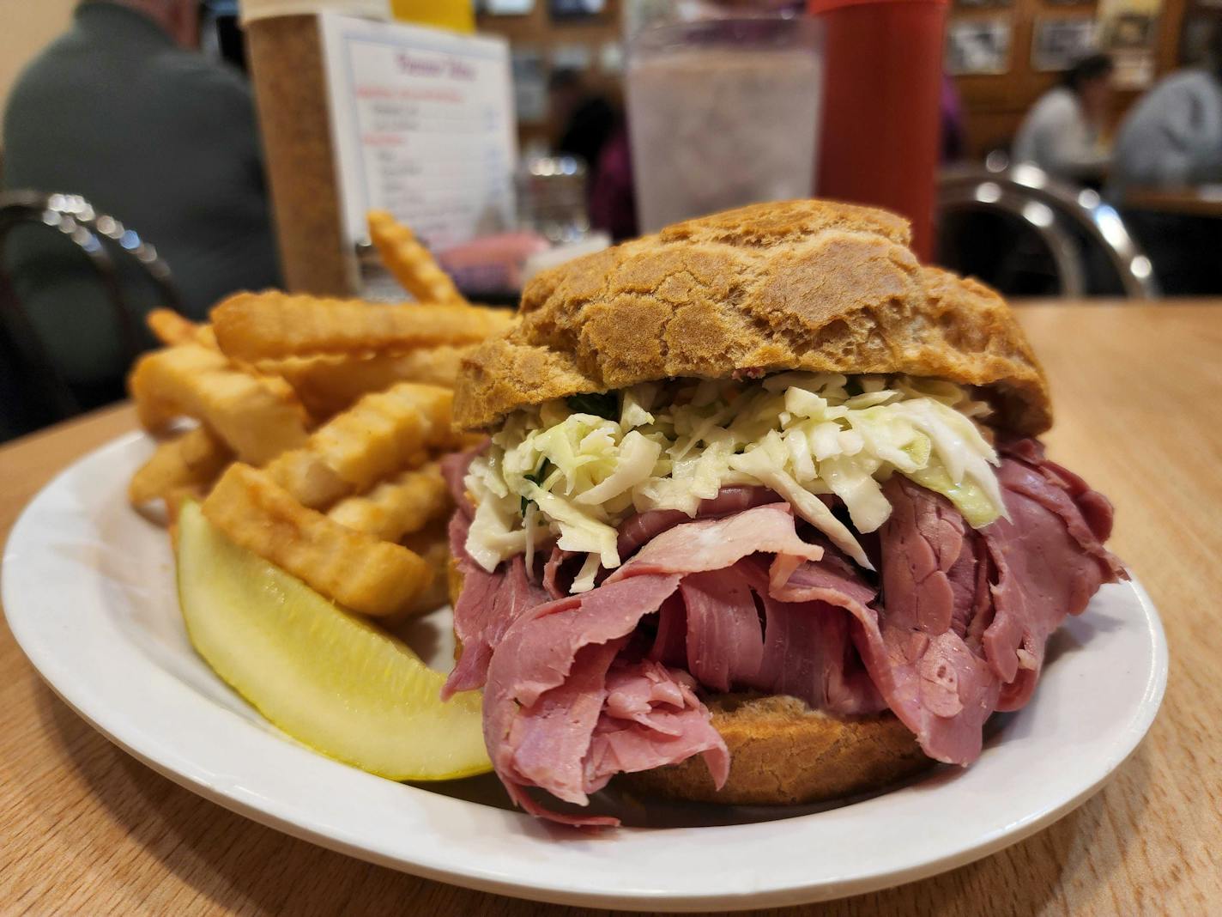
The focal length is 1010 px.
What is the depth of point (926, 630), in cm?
18.8
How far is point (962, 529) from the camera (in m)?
0.193
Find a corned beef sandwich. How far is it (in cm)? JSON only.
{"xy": [759, 513], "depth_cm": 19.0}
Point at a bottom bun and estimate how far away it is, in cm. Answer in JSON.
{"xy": [781, 752], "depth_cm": 18.2}
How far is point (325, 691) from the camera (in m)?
0.213
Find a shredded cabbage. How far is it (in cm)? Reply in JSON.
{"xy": [719, 452], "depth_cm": 20.1}
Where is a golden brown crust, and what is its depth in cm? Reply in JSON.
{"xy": [753, 313], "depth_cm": 19.5}
